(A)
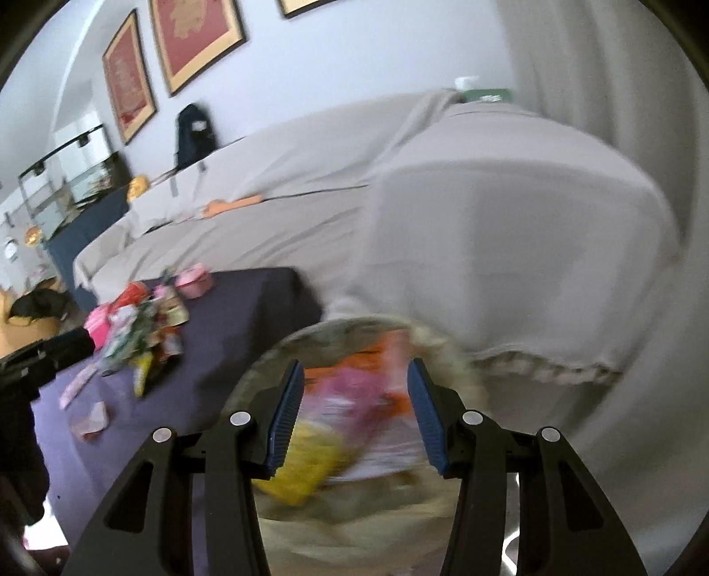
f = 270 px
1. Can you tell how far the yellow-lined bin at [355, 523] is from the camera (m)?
0.127 meters
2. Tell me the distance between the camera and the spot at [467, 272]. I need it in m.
0.225 meters
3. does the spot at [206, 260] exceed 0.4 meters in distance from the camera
yes
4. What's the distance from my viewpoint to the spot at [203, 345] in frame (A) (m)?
0.296 meters
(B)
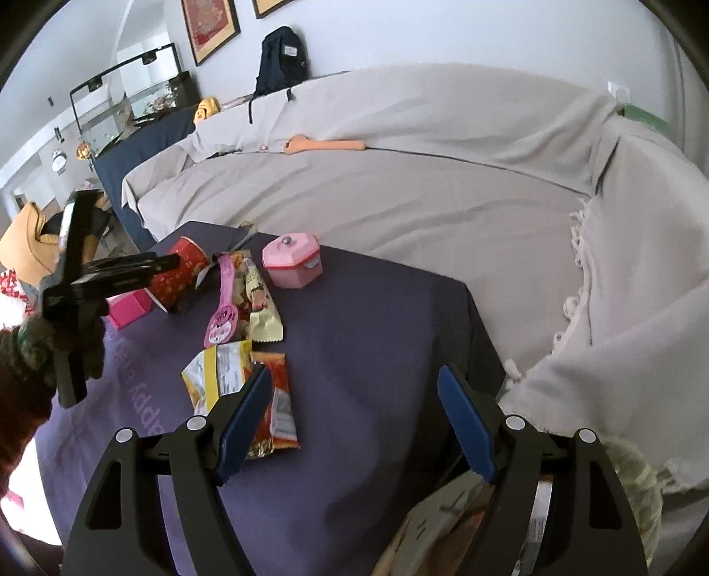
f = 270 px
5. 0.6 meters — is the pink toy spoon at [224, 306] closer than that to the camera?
yes
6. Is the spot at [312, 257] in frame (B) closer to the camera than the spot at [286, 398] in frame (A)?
no
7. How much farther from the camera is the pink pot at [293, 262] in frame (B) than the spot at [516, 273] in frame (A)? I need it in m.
0.063 meters
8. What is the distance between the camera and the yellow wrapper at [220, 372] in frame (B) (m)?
0.181 meters
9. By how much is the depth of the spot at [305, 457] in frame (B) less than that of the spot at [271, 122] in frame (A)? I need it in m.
0.888 meters
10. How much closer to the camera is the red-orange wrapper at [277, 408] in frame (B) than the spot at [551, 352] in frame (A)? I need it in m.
0.065 meters
